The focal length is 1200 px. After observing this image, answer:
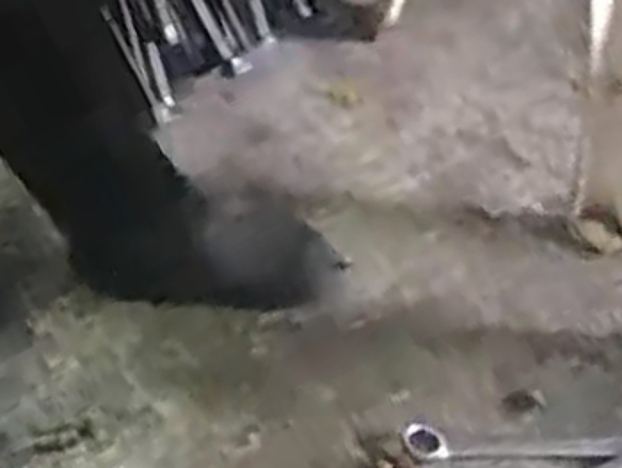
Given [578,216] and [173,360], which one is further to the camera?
[578,216]

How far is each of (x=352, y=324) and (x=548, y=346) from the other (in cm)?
20.9

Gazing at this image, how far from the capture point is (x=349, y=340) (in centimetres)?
129.1

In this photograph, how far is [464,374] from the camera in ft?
4.126

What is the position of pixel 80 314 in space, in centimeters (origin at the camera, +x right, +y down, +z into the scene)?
(-25.6, 8.9, 132.7)

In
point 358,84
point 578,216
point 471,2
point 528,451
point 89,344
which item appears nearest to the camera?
point 528,451

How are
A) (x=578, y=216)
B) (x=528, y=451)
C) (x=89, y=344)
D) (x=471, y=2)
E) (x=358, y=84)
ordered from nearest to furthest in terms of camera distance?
(x=528, y=451), (x=89, y=344), (x=578, y=216), (x=358, y=84), (x=471, y=2)

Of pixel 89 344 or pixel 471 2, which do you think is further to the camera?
pixel 471 2

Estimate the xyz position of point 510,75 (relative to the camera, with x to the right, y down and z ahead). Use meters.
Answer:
(0.276, -0.219, 1.670)

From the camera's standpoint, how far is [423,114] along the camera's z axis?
1607 millimetres

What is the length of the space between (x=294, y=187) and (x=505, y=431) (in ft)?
1.457

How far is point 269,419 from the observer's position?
1217 mm

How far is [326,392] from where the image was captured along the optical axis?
124.2cm

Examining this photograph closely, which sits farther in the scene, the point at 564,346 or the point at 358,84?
the point at 358,84

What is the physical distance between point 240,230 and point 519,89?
1.727 ft

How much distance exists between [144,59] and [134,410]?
472 millimetres

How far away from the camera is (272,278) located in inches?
51.77

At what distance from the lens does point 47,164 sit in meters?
1.255

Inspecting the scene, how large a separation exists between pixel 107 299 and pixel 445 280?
38.1 centimetres

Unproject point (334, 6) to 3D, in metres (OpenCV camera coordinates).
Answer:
(0.033, -0.312, 1.655)

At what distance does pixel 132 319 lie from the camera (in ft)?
4.336

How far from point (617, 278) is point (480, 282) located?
0.156 m

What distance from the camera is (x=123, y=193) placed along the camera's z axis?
1281mm
